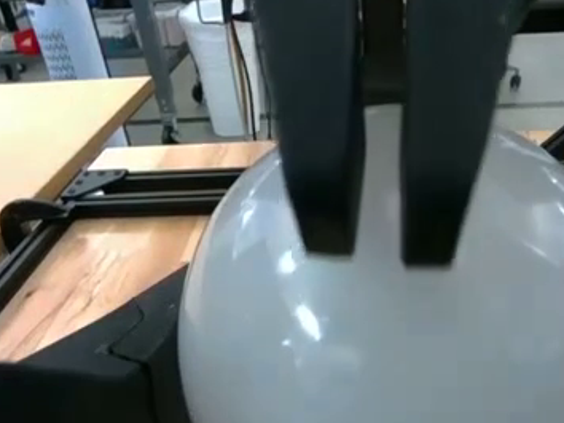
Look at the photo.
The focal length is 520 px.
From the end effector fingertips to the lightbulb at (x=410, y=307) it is 4.7 centimetres.
